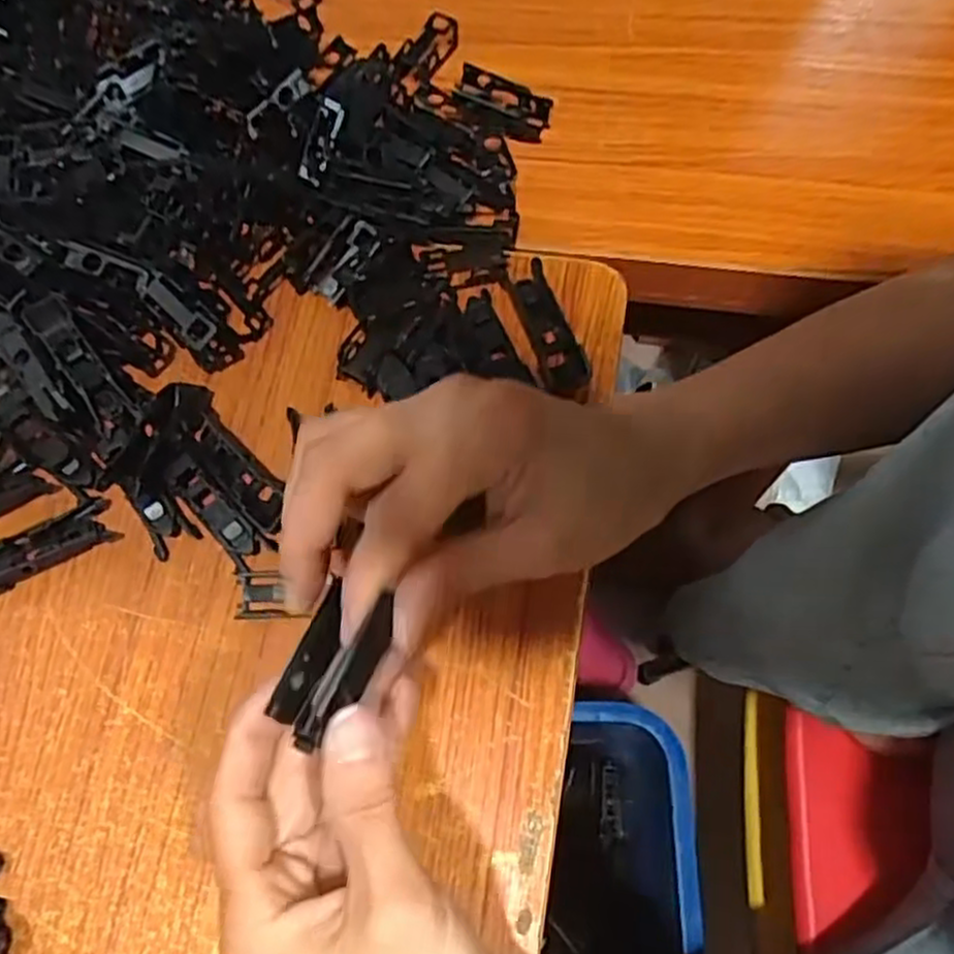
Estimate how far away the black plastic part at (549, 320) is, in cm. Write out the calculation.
Edge pixels: (521, 277), (580, 399)
Actual size ≈ 6.1 cm
Apparent size = sqrt((580 - 521)^2 + (399 - 277)^2) = 136 px
Focal length ≈ 770 px
Distance = focal length * actual size / apparent size = 770 * 6.1 / 136 = 34.5 cm
